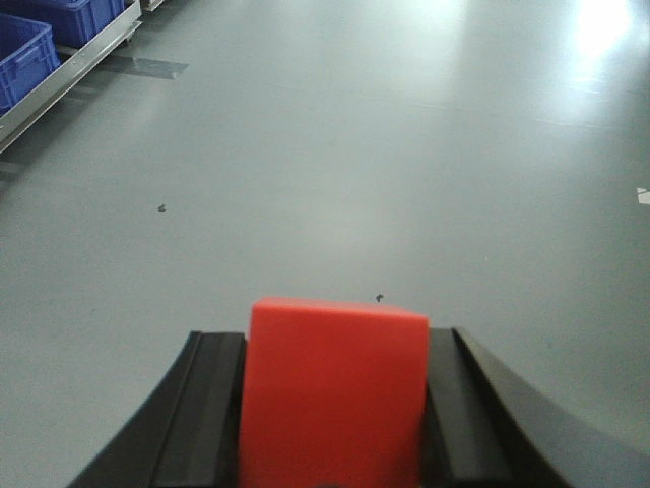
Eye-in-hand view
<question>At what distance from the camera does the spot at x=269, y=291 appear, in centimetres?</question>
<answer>I'd estimate 135.8 centimetres.</answer>
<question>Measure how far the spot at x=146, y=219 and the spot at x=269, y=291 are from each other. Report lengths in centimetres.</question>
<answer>48.7 centimetres or so.</answer>
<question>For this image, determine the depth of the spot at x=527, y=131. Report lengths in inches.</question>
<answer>69.9 inches or so.</answer>
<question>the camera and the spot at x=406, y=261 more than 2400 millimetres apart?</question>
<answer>no</answer>
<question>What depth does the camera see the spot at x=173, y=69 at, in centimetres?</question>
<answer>Its depth is about 215.2 centimetres.</answer>
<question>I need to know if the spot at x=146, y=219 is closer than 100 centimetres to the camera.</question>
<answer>no</answer>
